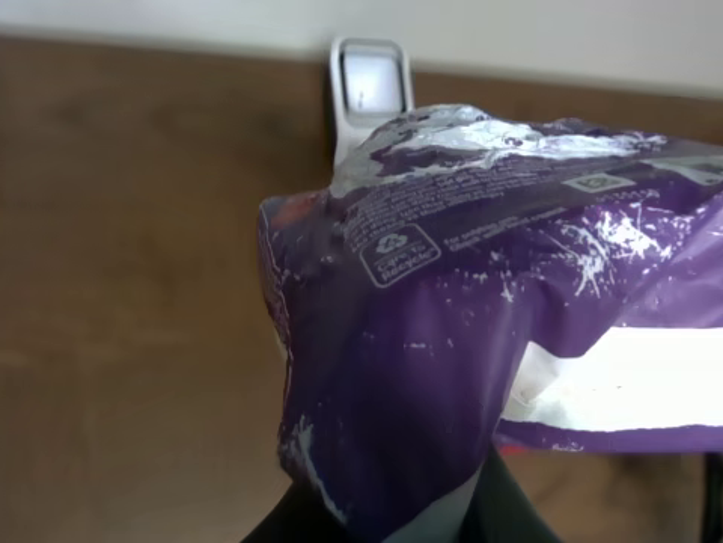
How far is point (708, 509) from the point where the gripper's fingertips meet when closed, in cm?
40.4

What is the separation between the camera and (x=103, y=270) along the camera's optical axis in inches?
18.32

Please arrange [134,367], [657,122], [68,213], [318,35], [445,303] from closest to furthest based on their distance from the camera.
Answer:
[445,303] → [134,367] → [68,213] → [318,35] → [657,122]

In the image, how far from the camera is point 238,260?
1.634 ft

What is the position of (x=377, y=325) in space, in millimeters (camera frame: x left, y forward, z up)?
(-2, 65, -7)

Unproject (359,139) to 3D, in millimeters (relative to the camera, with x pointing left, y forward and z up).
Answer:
(1, 515, 138)

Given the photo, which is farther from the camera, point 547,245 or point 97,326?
point 97,326

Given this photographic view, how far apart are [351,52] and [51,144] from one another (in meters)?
0.310

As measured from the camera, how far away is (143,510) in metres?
0.408

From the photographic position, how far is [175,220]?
1.631 ft

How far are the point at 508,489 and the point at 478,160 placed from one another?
0.202ft

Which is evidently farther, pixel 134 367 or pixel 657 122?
pixel 657 122

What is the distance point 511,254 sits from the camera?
7.0cm

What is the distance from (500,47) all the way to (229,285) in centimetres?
47.2

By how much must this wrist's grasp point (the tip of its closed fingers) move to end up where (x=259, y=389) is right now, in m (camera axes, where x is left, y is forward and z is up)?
(0.099, 0.365, -0.076)

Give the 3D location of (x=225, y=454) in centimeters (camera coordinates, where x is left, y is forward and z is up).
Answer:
(11.8, 43.4, -16.0)

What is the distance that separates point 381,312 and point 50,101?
1.875 feet

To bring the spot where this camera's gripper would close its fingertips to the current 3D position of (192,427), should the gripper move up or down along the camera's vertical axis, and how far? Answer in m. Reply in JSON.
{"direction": "down", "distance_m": 0.102}

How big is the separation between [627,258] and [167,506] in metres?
0.439

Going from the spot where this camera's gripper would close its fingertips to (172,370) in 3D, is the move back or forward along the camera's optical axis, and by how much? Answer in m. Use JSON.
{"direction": "forward", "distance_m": 0.354}

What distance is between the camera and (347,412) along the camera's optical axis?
0.064m

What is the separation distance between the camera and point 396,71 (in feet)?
1.730

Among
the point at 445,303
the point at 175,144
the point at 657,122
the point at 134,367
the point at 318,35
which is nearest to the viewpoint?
the point at 445,303

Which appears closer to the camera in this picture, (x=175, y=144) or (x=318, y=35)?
(x=175, y=144)

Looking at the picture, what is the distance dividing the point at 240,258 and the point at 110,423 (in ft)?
0.598

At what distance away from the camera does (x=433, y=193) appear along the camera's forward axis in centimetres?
8.7

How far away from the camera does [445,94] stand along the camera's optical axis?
63.8 centimetres
